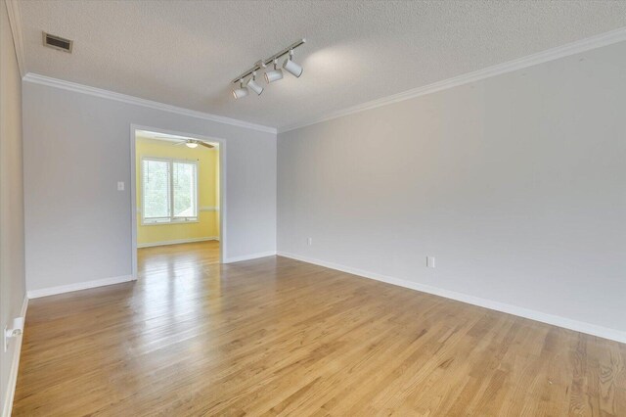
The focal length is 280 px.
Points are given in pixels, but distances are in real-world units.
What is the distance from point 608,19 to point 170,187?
25.0ft

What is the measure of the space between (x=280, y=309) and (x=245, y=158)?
309 centimetres

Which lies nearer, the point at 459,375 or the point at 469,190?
the point at 459,375

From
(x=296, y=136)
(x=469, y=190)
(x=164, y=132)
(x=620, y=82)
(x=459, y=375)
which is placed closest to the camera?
(x=459, y=375)

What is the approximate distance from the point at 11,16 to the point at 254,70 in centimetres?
179

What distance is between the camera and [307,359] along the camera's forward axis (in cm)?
205

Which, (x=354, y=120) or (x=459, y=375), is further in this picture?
(x=354, y=120)

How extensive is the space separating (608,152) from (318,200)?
3.49m

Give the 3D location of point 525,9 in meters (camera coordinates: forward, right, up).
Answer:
(2.02, 1.52, 1.42)

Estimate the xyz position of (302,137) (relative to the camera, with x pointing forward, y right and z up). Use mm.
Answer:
(5137, -187, 1292)

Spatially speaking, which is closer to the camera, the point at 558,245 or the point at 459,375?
the point at 459,375

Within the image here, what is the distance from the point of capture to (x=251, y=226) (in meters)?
5.32

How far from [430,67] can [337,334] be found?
277 centimetres

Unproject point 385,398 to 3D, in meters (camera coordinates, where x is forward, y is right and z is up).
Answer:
(1.67, 0.43, -1.13)

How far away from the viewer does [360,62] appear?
2.79 metres

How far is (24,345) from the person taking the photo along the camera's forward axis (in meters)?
2.20

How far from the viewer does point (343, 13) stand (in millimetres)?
2062

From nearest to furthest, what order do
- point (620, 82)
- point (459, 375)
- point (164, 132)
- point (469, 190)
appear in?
1. point (459, 375)
2. point (620, 82)
3. point (469, 190)
4. point (164, 132)

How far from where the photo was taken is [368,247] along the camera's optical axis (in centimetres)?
415

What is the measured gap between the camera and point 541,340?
2367 millimetres

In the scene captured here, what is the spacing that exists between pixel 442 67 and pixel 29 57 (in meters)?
4.03

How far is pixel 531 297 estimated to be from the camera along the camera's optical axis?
2.76 m

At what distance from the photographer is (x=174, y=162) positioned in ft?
23.1
